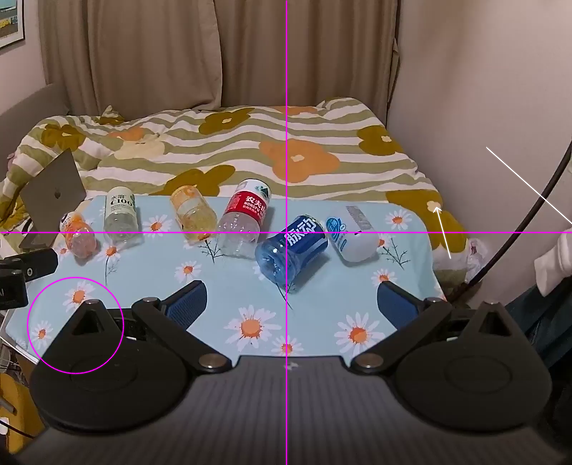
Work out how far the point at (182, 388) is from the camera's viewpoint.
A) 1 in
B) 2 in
B
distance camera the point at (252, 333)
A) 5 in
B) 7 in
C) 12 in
C
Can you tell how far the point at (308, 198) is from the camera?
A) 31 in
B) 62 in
A
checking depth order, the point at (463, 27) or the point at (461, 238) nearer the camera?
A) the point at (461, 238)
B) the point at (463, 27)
A
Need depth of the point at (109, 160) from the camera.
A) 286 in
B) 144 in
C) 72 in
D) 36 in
D
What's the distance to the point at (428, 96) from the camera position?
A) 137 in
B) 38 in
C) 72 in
B
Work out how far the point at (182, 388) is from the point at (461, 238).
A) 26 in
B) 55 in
A
